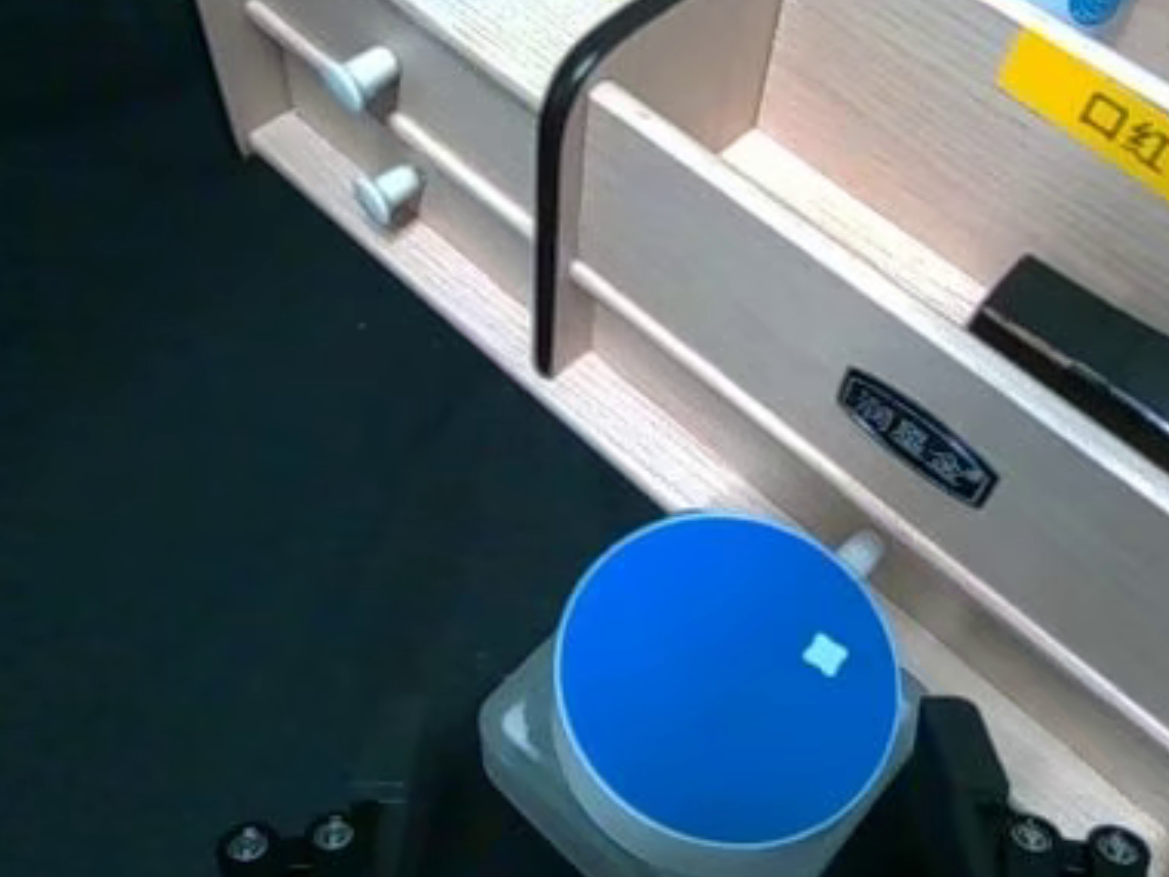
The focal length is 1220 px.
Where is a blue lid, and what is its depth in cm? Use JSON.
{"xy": [730, 700], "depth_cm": 18.3}
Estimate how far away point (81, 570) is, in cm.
24.7
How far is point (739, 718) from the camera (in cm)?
18.2
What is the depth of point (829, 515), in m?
0.24
